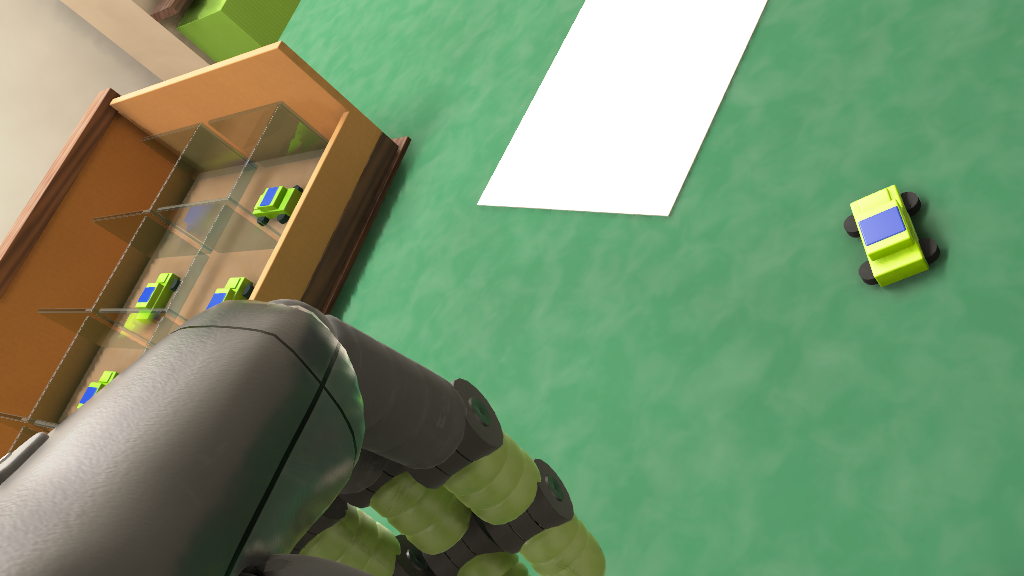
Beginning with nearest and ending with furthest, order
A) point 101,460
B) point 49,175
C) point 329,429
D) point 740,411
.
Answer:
point 101,460 → point 329,429 → point 740,411 → point 49,175

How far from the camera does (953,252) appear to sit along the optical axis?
83.5 centimetres

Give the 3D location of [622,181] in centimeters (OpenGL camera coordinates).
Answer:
(13.8, 13.3, -115.6)

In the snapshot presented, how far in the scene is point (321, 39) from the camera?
200.2cm

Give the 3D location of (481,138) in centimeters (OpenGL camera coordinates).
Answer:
(-4.6, 22.7, -141.0)

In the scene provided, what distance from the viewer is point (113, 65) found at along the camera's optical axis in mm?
2860

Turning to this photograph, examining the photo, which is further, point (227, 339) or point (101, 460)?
point (227, 339)

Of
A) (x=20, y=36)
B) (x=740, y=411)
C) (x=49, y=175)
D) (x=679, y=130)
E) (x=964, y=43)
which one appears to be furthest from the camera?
(x=20, y=36)

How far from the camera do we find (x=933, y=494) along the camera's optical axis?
2.416 ft

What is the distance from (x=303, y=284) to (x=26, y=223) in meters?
0.603

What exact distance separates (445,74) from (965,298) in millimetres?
1002

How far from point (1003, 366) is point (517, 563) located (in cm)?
68.5

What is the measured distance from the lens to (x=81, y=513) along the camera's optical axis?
0.087 m

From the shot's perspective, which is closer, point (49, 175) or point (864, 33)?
point (864, 33)

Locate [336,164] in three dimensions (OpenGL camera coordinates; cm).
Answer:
(-27.2, 19.1, -143.7)

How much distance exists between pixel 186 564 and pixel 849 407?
0.805 metres

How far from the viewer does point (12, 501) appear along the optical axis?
89 millimetres

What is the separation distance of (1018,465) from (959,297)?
0.162 meters

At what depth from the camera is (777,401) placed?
0.865 meters

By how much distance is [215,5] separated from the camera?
2.502m

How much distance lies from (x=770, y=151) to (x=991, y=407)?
39.4 centimetres

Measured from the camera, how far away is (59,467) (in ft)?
0.312

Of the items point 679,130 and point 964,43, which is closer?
point 964,43
